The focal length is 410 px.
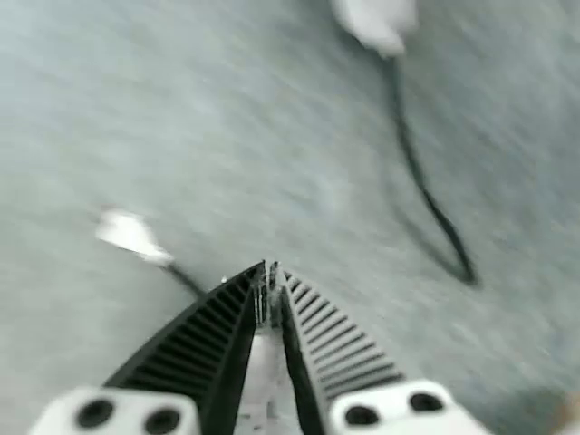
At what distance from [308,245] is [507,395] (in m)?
0.13

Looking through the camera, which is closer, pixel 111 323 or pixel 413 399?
pixel 413 399

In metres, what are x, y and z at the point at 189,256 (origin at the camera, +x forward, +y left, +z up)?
(0.267, 0.065, -0.026)

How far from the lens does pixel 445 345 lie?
0.22 metres

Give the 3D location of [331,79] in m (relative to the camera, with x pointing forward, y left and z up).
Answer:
(0.209, -0.021, 0.071)

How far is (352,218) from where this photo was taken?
22.2cm

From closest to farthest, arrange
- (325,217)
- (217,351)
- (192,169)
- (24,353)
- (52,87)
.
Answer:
(217,351) → (325,217) → (192,169) → (52,87) → (24,353)

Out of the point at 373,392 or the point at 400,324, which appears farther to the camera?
the point at 400,324

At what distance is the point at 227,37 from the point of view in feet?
0.74

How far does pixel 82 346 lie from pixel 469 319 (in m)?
0.28

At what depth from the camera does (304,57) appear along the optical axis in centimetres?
21.1

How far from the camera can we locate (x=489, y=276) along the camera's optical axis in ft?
0.67

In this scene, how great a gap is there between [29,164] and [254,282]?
10.16 inches

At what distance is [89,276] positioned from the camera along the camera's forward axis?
0.998ft

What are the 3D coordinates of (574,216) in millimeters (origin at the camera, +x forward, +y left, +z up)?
(187, -130, 1)

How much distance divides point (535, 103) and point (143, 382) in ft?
0.62

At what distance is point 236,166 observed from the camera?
0.789 feet

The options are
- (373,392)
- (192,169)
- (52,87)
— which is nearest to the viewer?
(373,392)

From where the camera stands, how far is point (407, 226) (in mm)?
214

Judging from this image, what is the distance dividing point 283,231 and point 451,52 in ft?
0.41

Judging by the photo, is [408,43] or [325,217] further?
[325,217]

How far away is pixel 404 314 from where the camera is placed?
0.736 ft
